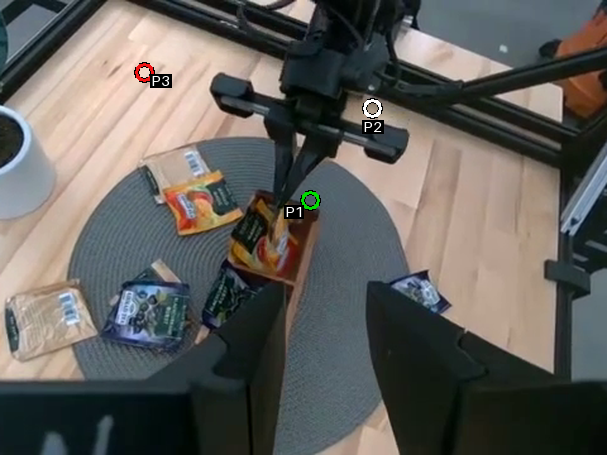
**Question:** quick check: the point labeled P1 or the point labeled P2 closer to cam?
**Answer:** the point labeled P1

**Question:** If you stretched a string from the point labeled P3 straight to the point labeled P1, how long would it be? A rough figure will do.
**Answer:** roughly 29cm

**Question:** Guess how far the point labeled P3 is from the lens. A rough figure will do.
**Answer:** roughly 55cm

